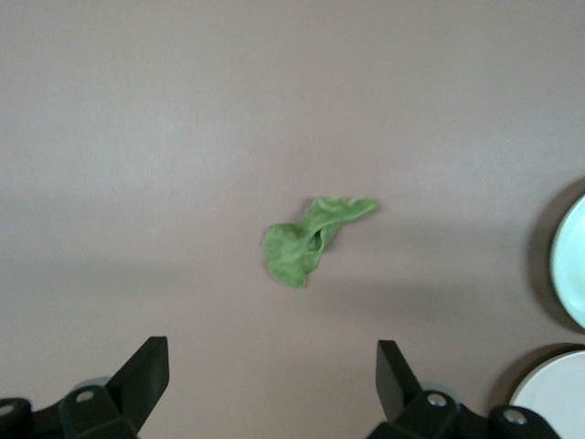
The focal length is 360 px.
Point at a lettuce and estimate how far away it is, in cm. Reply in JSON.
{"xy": [306, 245], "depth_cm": 39.7}
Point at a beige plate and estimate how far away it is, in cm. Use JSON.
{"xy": [558, 398], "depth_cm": 42.6}
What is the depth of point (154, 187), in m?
0.405
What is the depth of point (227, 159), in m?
0.402
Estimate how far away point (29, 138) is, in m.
0.398
